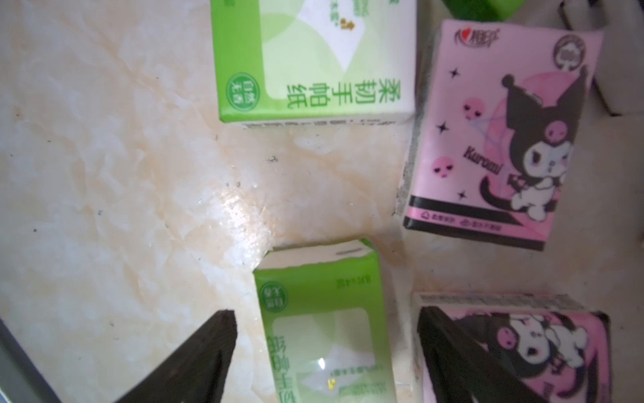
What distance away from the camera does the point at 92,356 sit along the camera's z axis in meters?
0.13

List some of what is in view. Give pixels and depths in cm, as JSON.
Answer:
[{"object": "pink packet", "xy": [522, 342], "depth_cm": 9.3}, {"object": "green packet", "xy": [324, 335], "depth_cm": 9.1}]

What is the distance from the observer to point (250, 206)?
4.54 inches

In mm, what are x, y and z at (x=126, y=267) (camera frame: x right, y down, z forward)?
(-108, 35, 124)

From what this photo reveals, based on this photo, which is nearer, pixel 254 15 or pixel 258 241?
pixel 254 15

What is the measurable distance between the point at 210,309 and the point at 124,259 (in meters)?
0.05

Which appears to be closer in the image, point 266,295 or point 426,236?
point 266,295

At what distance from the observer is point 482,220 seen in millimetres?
84

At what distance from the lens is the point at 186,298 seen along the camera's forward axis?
124 mm

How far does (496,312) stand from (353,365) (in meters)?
0.07

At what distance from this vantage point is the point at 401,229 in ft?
0.37

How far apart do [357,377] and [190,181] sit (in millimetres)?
115

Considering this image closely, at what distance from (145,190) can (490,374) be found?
6.20 inches

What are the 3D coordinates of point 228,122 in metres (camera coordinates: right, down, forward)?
(-0.037, -0.028, 0.088)

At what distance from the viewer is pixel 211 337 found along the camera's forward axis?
8.5cm

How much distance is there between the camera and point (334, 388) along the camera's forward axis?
0.308 feet

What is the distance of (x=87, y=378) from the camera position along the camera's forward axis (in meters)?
0.14

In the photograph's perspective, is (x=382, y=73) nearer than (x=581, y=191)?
Yes
